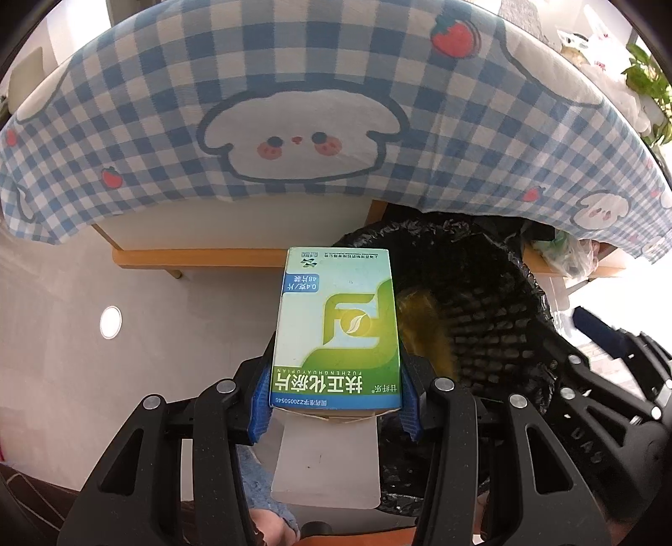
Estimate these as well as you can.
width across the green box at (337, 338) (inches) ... 1.9
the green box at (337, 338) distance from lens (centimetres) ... 9.6
